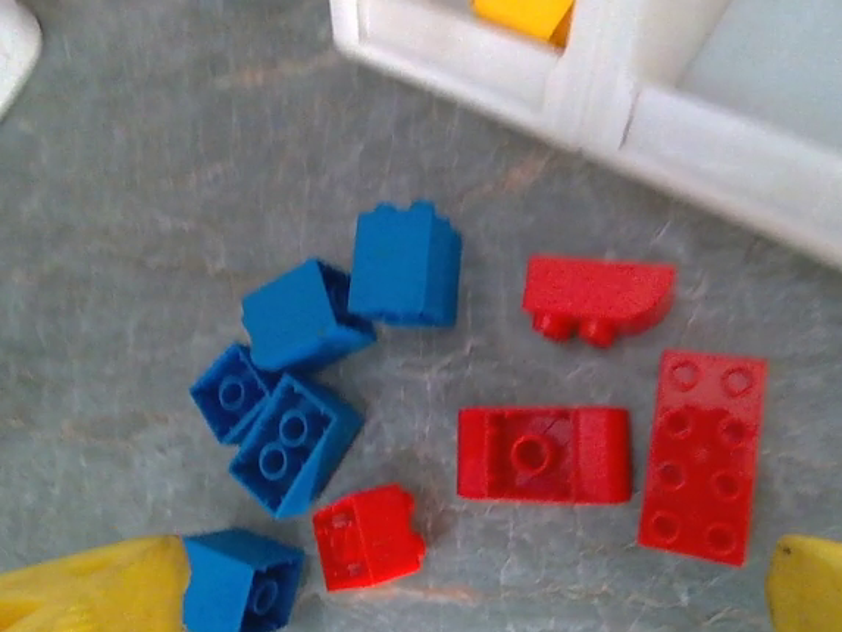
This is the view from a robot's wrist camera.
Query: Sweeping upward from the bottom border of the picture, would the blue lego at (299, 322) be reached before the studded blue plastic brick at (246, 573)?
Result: No.
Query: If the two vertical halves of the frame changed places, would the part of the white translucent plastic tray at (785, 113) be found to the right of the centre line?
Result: No.
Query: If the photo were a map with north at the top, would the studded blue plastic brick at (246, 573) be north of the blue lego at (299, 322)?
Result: No.
